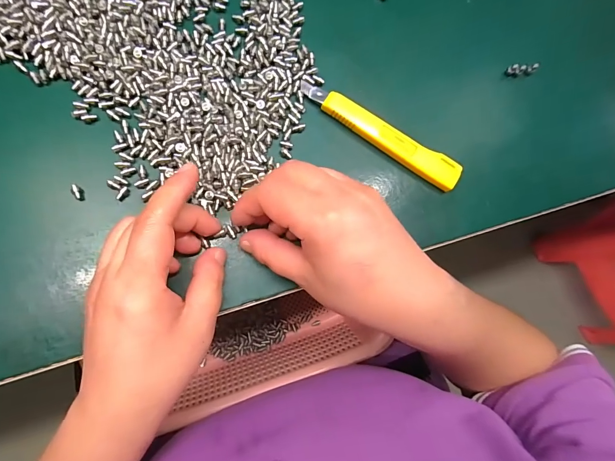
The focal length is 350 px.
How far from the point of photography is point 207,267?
0.215 meters

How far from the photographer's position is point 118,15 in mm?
245

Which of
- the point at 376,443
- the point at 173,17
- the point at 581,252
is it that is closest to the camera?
the point at 376,443

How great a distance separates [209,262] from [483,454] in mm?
192

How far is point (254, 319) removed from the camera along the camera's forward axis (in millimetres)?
400

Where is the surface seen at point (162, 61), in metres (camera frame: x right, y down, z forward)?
(-0.104, -0.121, 0.246)

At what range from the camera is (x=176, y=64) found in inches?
9.77

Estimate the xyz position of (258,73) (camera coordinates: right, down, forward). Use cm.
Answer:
(-3.7, -11.7, 26.1)

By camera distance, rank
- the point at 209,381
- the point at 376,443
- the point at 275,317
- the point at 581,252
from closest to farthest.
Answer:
the point at 376,443 < the point at 209,381 < the point at 275,317 < the point at 581,252

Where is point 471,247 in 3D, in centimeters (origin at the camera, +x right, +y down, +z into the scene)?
(56.0, 5.8, 126.0)

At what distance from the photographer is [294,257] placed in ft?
0.699

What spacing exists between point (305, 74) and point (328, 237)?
0.488 feet

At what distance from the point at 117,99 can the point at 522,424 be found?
355 millimetres

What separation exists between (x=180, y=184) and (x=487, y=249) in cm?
124.4

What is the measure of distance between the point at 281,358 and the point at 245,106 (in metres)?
0.263

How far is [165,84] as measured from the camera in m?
0.242

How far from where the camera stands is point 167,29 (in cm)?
25.5

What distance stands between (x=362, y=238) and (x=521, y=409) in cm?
18.3

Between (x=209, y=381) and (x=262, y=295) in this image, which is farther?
(x=209, y=381)

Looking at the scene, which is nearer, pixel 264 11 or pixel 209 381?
pixel 264 11

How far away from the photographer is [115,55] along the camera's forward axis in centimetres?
24.0

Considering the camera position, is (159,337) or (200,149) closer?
(159,337)

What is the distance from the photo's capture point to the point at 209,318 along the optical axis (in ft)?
0.662
